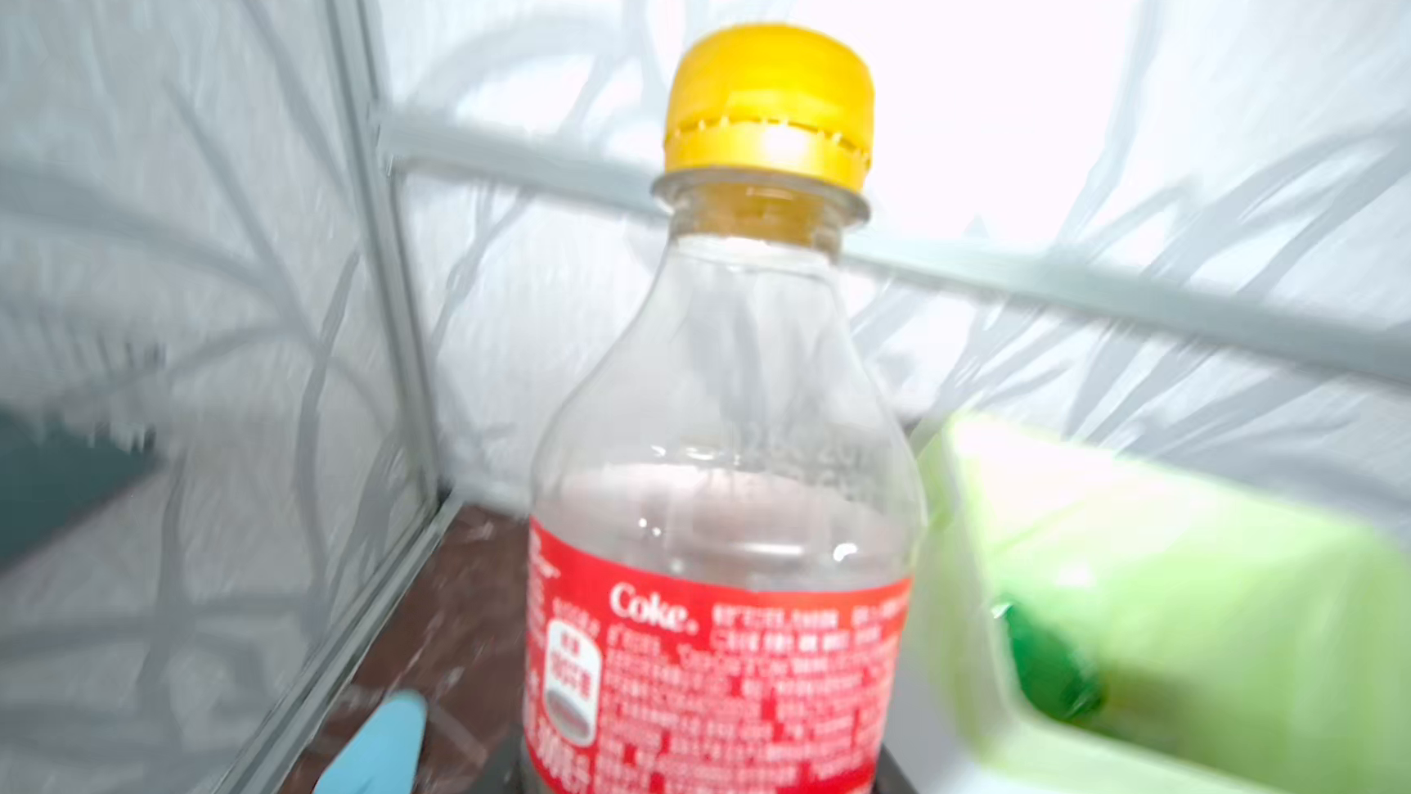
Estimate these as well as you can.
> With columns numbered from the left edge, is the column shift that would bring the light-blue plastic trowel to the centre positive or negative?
Positive
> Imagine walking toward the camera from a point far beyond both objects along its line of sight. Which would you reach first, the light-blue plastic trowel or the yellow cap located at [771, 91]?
The light-blue plastic trowel
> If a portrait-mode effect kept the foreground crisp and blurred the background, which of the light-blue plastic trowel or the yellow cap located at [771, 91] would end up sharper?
The yellow cap
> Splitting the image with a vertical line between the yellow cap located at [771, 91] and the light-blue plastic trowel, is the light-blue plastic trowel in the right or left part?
Left
